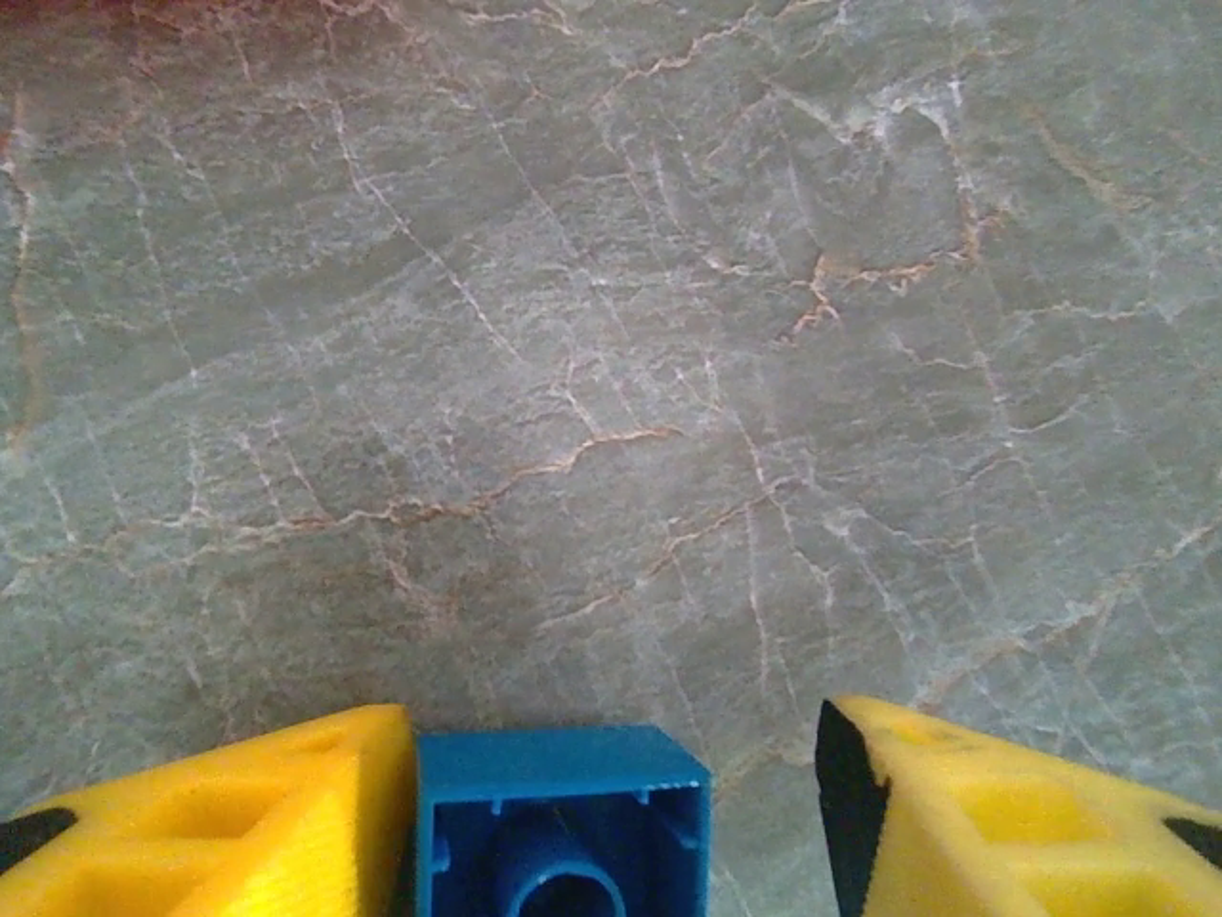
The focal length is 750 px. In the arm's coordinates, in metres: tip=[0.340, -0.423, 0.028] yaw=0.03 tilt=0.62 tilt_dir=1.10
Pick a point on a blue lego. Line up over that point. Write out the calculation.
Blue lego: pixel (541, 822)
Spot straight below the gripper: (611, 738)
Error right in the picture: about -0.011 m
Error up in the picture: about -0.006 m
Picture right, in the arm's axes = (cos(yaw), sin(yaw)) = (cos(0.03), sin(0.03)) = (1.000, 0.030)
Picture up, in the arm's axes = (-sin(yaw), cos(yaw)) = (-0.030, 1.000)
Move = error right * picture right + error up * picture up = -0.011 * (1.000, 0.030) + (-0.006) * (-0.030, 1.000) = (-0.011, -0.006) m
New position = tip + move = (0.340, -0.423) + (-0.011, -0.006) = (0.329, -0.429) m
Distance to move = sqrt((-0.011)^2 + (-0.006)^2) = 0.013 m
Lined up to begin with (within 0.02 m)? 0.013 < 0.02, so yes
